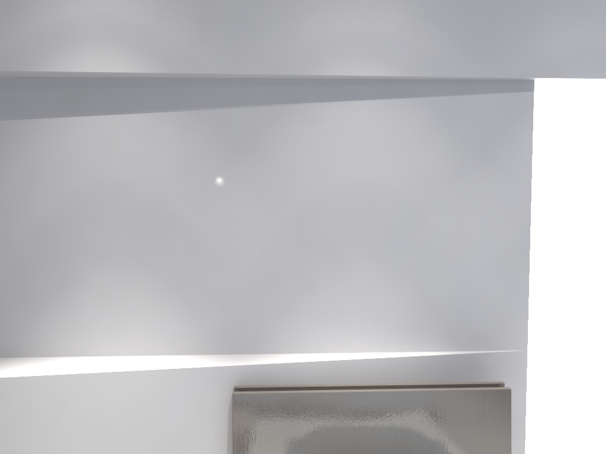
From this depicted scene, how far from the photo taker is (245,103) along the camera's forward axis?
206 centimetres

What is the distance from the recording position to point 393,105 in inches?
81.8

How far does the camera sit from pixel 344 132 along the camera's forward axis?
208cm

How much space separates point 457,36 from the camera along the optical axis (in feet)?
6.66

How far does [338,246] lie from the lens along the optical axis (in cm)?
211

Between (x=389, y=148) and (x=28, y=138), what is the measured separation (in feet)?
4.63

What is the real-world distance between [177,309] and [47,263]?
539 mm

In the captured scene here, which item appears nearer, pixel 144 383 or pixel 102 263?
pixel 144 383

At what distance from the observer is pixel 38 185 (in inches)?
80.6

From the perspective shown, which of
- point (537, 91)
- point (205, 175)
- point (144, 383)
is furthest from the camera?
point (537, 91)

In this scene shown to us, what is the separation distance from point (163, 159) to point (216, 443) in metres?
1.11

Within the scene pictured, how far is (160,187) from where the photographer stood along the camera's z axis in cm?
207

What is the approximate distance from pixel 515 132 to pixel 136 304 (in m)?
1.66

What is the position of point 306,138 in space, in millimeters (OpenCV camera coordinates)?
(15, -352, 2074)

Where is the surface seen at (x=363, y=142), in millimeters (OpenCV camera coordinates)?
(239, -335, 2085)

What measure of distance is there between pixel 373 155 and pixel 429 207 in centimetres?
31

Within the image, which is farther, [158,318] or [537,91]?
[537,91]

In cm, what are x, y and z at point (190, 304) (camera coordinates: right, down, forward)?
(-45, 31, 210)

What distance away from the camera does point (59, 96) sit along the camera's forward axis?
203 centimetres

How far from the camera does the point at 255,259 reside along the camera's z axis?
6.88 ft

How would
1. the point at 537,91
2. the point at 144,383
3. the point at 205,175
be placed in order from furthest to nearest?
1. the point at 537,91
2. the point at 205,175
3. the point at 144,383

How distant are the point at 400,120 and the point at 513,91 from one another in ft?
1.53

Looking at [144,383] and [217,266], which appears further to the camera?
[217,266]
